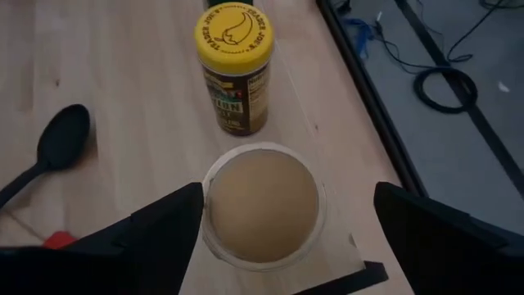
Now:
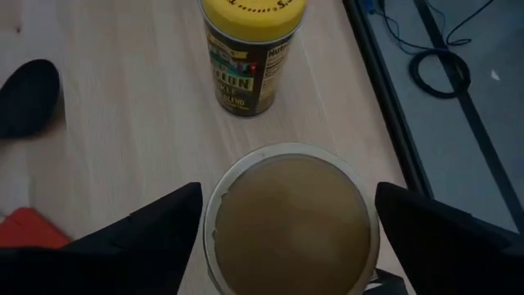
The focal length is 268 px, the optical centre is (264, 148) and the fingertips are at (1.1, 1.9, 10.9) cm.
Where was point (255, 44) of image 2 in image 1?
[238, 76]
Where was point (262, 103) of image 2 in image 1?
[254, 123]
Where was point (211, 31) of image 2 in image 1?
[206, 70]
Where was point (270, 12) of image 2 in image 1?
[245, 52]
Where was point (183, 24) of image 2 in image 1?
[188, 66]
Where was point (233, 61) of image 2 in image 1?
[224, 90]
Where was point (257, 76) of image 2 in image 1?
[244, 100]
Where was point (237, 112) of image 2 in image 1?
[235, 133]
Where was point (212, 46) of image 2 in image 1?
[208, 81]
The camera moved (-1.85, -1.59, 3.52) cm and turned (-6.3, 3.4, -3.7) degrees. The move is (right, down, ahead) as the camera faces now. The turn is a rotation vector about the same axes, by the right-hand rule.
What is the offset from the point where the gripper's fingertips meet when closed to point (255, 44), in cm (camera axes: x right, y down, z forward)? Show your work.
Match in image 1: (238, 76)
Lens distortion: small
Without the rotation = (238, 76) rotated by (6.3, -3.4, 3.7) degrees = (226, 41)
Shift in x = 226 - 255 = -29 px
Pixels from centre = 226 - 264 = -38 px
Depth = (focal length * move right - pixels from centre * move ahead) / shift = (268 * (-1.85) - (-38) * 3.52) / (-29) = (-495.8 - (-133.76)) / (-29) = -362.04 / (-29) = 12.5 cm
Right of the camera = (x - centre x) * depth / focal length = (255 - 264) * 12.5 / 268 = -0.4 cm
Down from the camera = (y - centre y) * depth / focal length = (44 - 148) * 12.5 / 268 = -4.9 cm
Offset = (right, down, depth) - fingertips = (-0.4, -4.9, 12.5) - (1.1, 1.9, 10.9) = (-1.5, -6.8, 1.6) cm
Is that point where the fingertips would close? no
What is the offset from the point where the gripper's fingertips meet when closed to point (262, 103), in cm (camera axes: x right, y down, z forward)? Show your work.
Match in image 1: (254, 123)
Lens distortion: small
Without the rotation = (254, 123) rotated by (6.3, -3.4, 3.7) degrees = (240, 92)
Shift in x = 240 - 262 = -22 px
Pixels from centre = 240 - 264 = -24 px
Depth = (focal length * move right - pixels from centre * move ahead) / shift = (268 * (-1.85) - (-24) * 3.52) / (-22) = (-495.8 - (-84.48)) / (-22) = -411.32 / (-22) = 18.7 cm
Right of the camera = (x - centre x) * depth / focal length = (262 - 264) * 18.7 / 268 = -0.1 cm
Down from the camera = (y - centre y) * depth / focal length = (103 - 148) * 18.7 / 268 = -3.1 cm
Offset = (right, down, depth) - fingertips = (-0.1, -3.1, 18.7) - (1.1, 1.9, 10.9) = (-1.2, -5.0, 7.8) cm
Is that point where the fingertips would close? no
